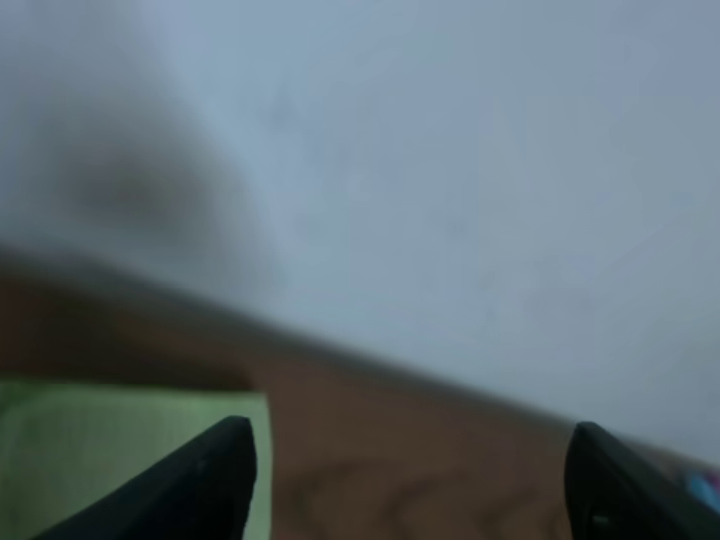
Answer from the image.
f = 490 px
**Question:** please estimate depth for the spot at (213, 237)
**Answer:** 300 millimeters

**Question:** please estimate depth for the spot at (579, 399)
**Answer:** 527 millimeters

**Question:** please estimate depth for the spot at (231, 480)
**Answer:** 87 millimeters

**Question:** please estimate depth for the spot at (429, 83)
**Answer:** 214 millimeters

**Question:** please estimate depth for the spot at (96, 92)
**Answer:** 221 millimeters

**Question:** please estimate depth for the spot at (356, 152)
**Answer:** 246 millimeters

